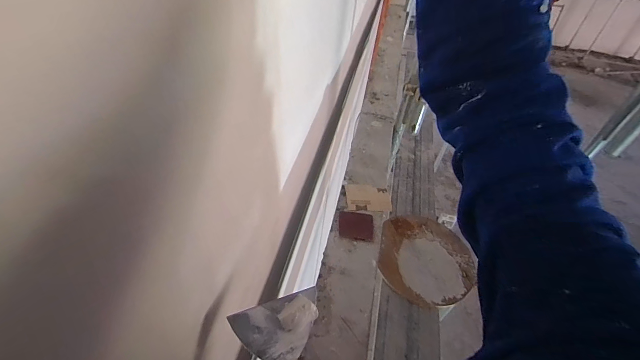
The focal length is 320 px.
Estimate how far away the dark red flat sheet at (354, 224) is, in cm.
92.3
